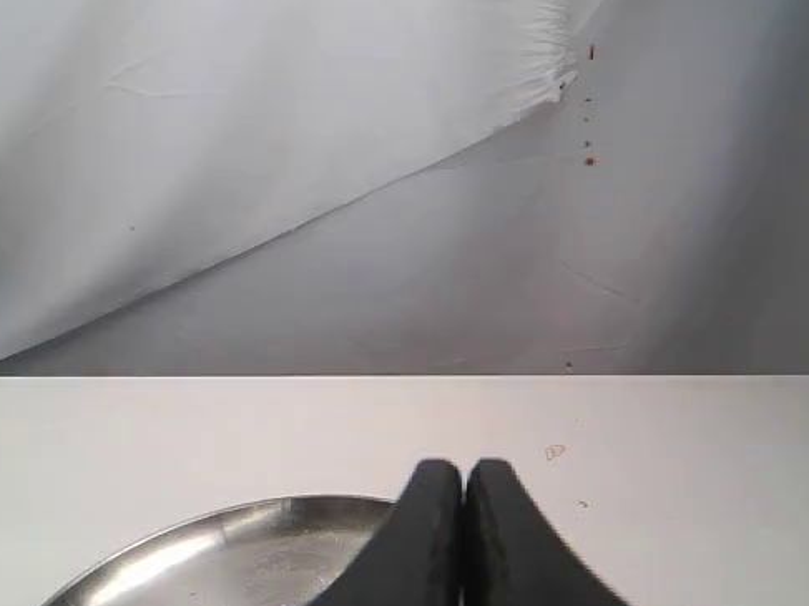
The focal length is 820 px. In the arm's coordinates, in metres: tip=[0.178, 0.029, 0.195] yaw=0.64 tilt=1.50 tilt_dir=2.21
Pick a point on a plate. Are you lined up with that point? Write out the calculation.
Plate: pixel (140, 571)
Spot straight below the gripper: below the image
Gap right in the image ≈ -0.175 m
Gap up in the image ≈ 0.267 m
Image right, in the arm's axes = (cos(yaw), sin(yaw)) = (cos(0.64), sin(0.64)) = (0.802, 0.597)
Image up, in the arm's axes = (-sin(yaw), cos(yaw)) = (-0.597, 0.802)
Move = gap right × image right + gap up × image up = -0.175 × (0.802, 0.597) + 0.267 × (-0.597, 0.802) = (-0.300, 0.110) m
Target = tip + move = (0.178, 0.029) + (-0.300, 0.110) = (-0.122, 0.139) m
Distance to move = √((-0.300)² + 0.110²) = 0.320 m
Lined up (within 0.02 m)? 0.320 ≥ 0.02, so no
